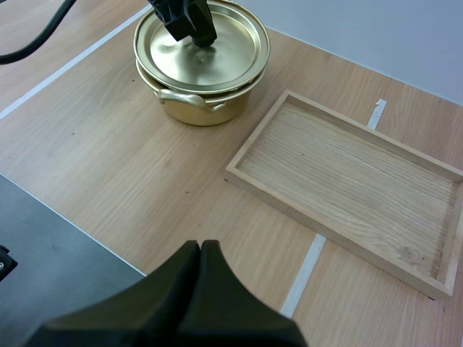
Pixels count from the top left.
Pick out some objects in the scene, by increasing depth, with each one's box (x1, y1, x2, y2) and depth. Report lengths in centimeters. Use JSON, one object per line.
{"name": "wooden tray", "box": [226, 91, 463, 299], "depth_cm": 33.2}
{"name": "gold pot", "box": [136, 61, 264, 126], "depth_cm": 34.3}

